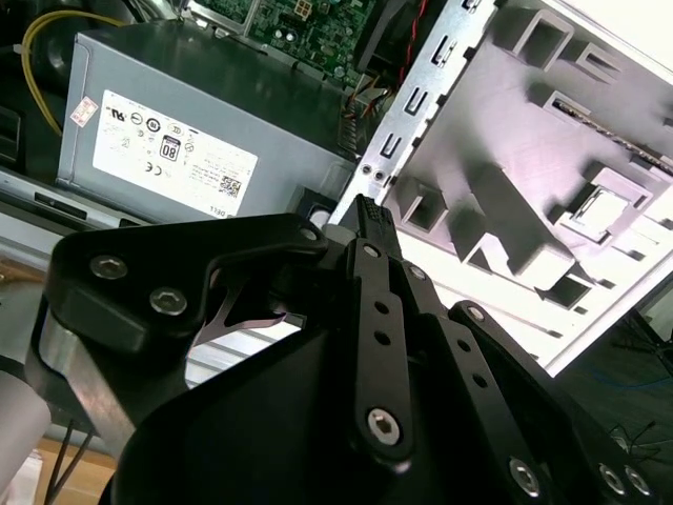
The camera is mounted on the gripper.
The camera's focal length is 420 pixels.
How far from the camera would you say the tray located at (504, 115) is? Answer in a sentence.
The tray located at (504, 115) appears at a camera distance of 34.2 centimetres.
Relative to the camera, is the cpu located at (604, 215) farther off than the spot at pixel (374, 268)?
Yes
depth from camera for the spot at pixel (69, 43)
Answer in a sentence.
The depth of the spot at pixel (69, 43) is 32.2 centimetres.
